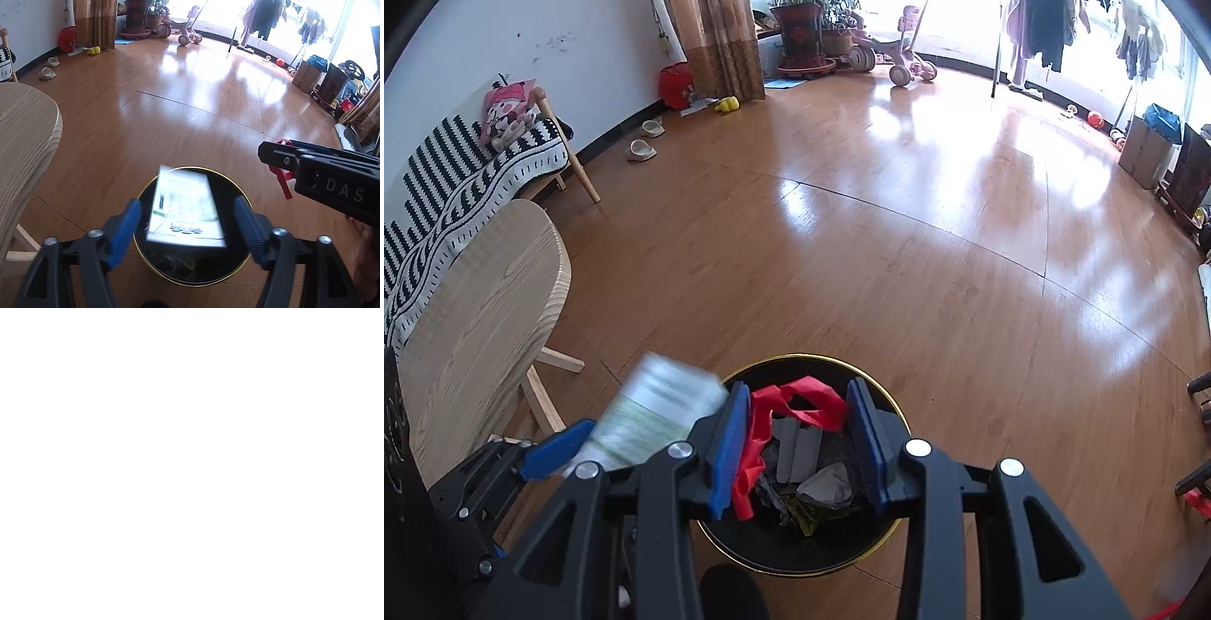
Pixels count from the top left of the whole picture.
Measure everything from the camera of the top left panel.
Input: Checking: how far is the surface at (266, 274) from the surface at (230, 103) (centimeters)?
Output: The surface at (266, 274) and the surface at (230, 103) sit about 101.1 cm from each other.
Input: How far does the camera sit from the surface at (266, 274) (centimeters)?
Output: Looking through the camera, the surface at (266, 274) is about 45.0 cm away.
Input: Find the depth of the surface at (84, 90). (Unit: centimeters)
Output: From where the picture was taken, the surface at (84, 90) is about 89.9 cm away.
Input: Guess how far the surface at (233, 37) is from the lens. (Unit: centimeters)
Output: In camera coordinates, the surface at (233, 37) has a depth of 196.9 cm.
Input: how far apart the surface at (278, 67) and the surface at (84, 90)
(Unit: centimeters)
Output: Taking depth into account, the surface at (278, 67) and the surface at (84, 90) are 280.4 cm apart.
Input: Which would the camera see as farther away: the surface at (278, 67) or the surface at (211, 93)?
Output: Of the surface at (278, 67) and the surface at (211, 93), the one farther from the camera is the surface at (278, 67).
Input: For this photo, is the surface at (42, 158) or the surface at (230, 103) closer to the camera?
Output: The nearer to the camera, of the surface at (42, 158) and the surface at (230, 103), is the surface at (42, 158).
